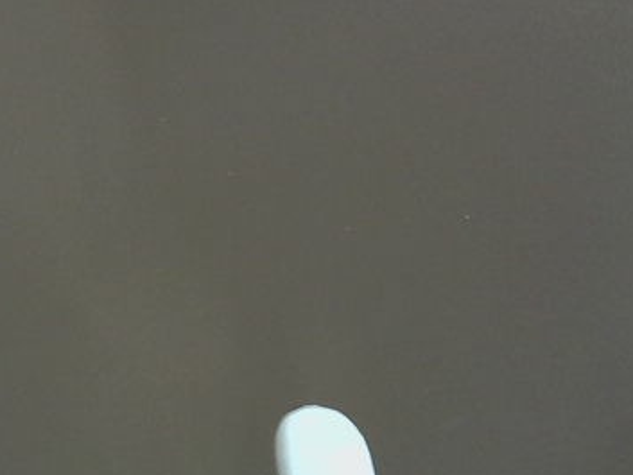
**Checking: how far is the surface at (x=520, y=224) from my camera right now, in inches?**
11.7 inches

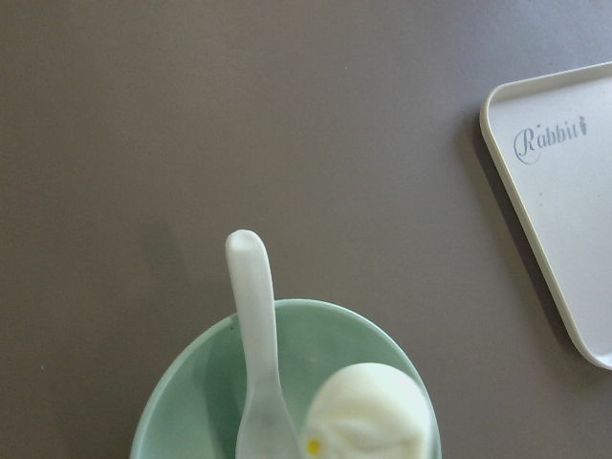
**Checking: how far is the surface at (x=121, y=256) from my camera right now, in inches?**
9.2 inches

